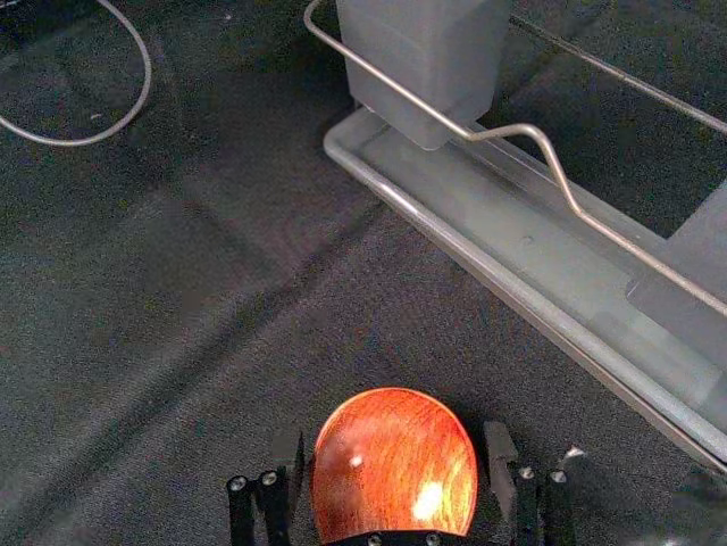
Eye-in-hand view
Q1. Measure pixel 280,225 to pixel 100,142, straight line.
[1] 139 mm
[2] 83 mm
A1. [1] 139 mm

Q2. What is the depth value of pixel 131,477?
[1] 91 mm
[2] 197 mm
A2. [2] 197 mm

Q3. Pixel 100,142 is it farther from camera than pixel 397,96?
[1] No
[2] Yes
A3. [2] Yes

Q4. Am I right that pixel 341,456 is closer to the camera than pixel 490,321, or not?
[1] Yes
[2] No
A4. [1] Yes

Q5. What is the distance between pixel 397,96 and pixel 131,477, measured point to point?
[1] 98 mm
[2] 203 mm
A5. [2] 203 mm

